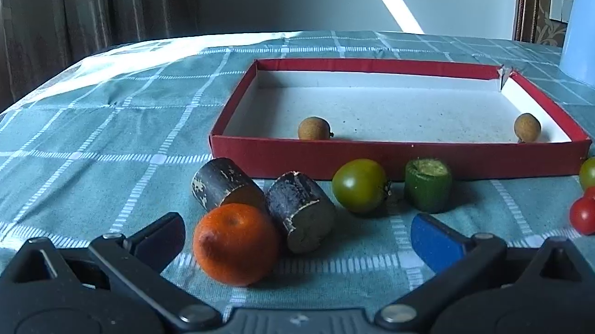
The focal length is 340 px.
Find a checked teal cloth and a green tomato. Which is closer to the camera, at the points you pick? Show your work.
Checked teal cloth: pixel (104, 149), depth ≈ 28.3 cm
Green tomato: pixel (360, 182), depth ≈ 20.0 cm
Compare the depths: 20.0 < 28.3
Closer to the camera: green tomato
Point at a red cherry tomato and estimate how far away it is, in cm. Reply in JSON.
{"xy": [586, 213], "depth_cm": 16.5}
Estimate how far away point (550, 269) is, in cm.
7.3
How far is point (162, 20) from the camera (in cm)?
116.4
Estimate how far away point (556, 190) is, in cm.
21.5
